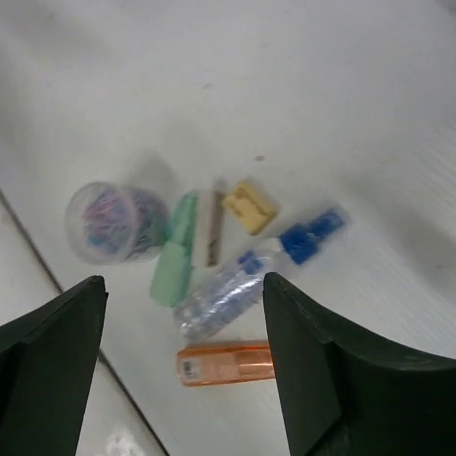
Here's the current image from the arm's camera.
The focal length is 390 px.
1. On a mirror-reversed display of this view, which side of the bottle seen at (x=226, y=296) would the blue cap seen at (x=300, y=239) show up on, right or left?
left
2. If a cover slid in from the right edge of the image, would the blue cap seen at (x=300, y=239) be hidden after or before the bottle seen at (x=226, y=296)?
before
